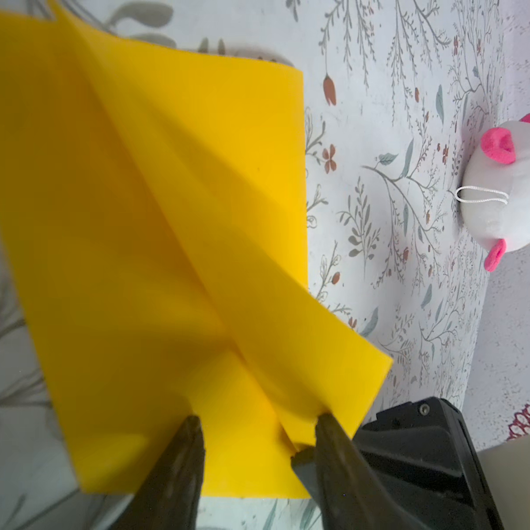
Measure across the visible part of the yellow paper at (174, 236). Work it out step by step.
True span ≈ 14.7 cm
Endpoints: (112, 36), (256, 496)
Span in pixels = √((256 - 112)² + (496 - 36)²) = 482 px
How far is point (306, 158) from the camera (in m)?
0.12
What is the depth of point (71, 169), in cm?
6.3
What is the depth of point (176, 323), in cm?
8.4
